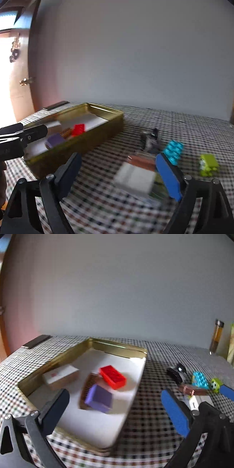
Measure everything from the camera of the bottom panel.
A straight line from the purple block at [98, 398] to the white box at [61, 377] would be 3.8 in long.
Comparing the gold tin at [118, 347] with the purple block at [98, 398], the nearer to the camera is the purple block.
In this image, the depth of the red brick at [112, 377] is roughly 9.1 in.
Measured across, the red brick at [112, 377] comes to 1.5 in.
